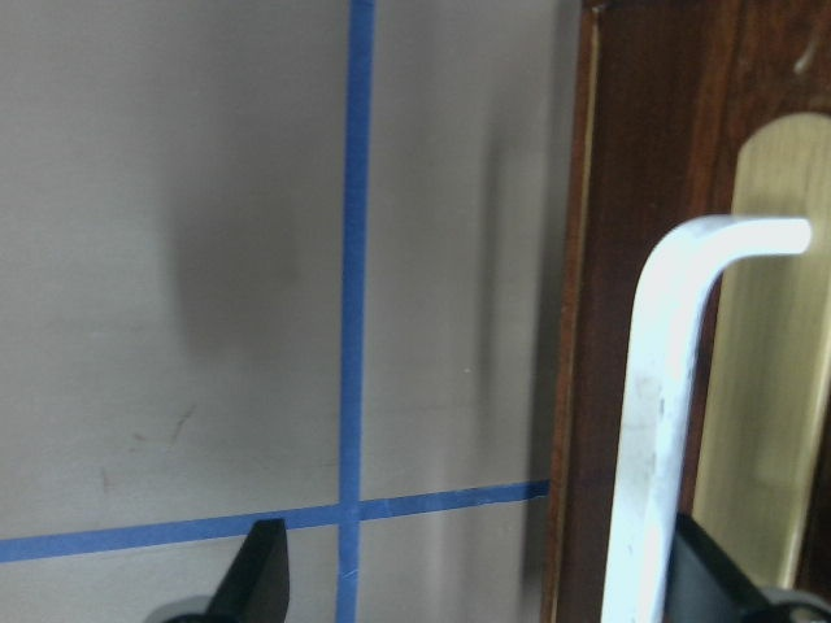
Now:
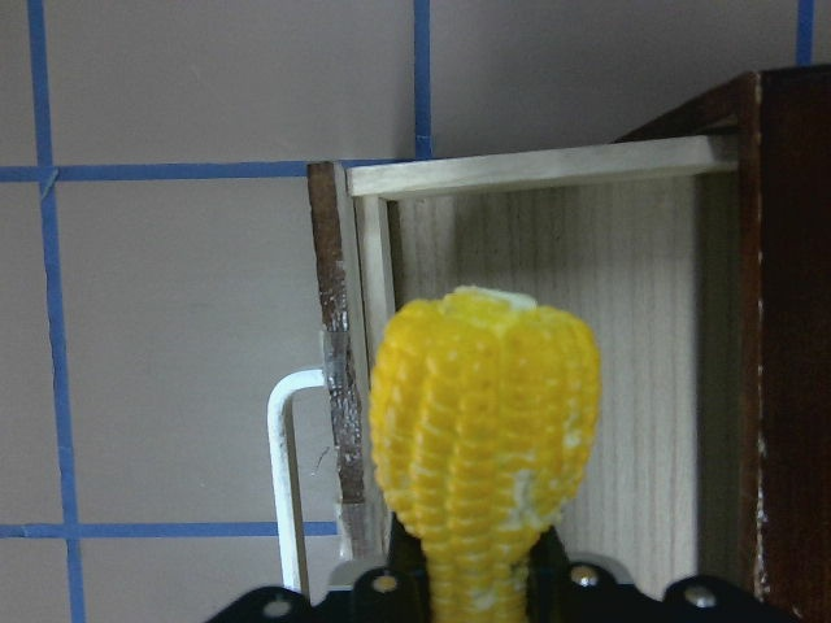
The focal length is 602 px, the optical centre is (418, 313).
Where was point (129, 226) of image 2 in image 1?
out of view
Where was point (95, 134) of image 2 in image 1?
out of view
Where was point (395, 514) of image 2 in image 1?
moved
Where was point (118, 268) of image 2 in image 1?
out of view
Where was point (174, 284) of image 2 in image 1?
out of view
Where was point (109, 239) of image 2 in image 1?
out of view
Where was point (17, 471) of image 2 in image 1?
out of view
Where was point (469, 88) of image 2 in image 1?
out of view
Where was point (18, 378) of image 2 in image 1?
out of view
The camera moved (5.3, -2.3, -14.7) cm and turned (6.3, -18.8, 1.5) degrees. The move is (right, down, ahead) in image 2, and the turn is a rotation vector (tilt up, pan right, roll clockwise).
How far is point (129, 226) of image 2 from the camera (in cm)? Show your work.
Same point in image 1: out of view, so can't triangulate
Depth ≈ 39.2 cm
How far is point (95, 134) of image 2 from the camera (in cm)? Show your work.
Same point in image 1: out of view, so can't triangulate
Depth ≈ 38.6 cm
